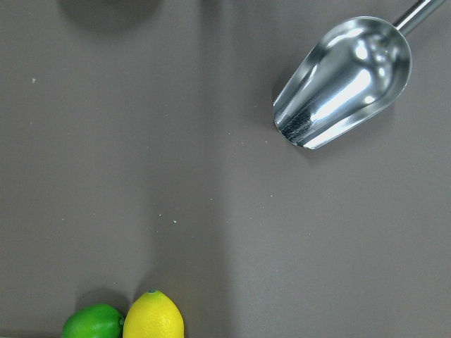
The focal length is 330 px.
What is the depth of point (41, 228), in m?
0.403
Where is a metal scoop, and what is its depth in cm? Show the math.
Position in the image: (354, 73)
Edges: (328, 32), (396, 99)
Size in the image = √((396 − 328)² + (99 − 32)²) = 95 px
True size ≈ 9.7 cm
Distance from the camera = focal length × true size ÷ size in the image = 330 × 9.7 ÷ 95 = 33.7 cm
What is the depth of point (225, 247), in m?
0.381
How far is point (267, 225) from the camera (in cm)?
37.6
